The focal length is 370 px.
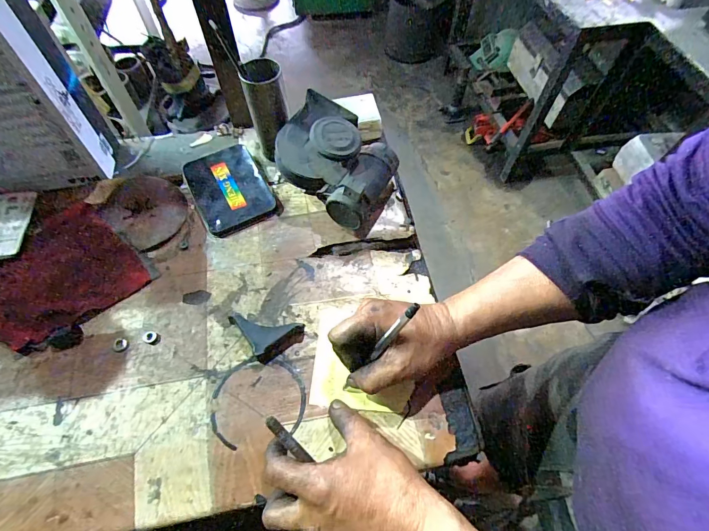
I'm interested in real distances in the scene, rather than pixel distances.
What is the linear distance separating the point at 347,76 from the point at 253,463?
2.106 metres

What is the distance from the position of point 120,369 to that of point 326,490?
25.1 centimetres

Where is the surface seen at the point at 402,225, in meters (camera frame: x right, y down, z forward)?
(0.063, -0.053, 0.487)

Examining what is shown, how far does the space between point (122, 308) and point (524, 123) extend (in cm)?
163.8

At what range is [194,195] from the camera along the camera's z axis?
492 mm

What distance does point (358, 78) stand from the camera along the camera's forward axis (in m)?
2.042

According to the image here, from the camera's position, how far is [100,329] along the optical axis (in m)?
0.405

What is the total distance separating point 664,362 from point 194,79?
77.55 inches

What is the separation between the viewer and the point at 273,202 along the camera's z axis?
496 millimetres

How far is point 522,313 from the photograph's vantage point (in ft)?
1.123

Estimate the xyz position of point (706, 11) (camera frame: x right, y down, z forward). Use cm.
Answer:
(102.8, -74.1, 108.1)

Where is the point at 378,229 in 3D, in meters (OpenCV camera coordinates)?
(0.031, -0.047, 0.479)

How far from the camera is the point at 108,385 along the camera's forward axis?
374 mm

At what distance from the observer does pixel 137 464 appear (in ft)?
1.122

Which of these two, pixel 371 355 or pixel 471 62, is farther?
pixel 471 62

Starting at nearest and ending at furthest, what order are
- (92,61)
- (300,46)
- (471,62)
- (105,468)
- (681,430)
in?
(681,430) → (105,468) → (92,61) → (471,62) → (300,46)

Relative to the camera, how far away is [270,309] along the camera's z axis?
1.383 ft

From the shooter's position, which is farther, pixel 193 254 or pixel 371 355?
pixel 193 254

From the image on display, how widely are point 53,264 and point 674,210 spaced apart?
0.622 metres

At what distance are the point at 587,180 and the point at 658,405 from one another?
5.552ft

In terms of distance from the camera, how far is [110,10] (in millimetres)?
1752

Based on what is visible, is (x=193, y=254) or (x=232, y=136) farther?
(x=232, y=136)

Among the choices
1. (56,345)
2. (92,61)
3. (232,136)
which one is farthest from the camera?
(92,61)
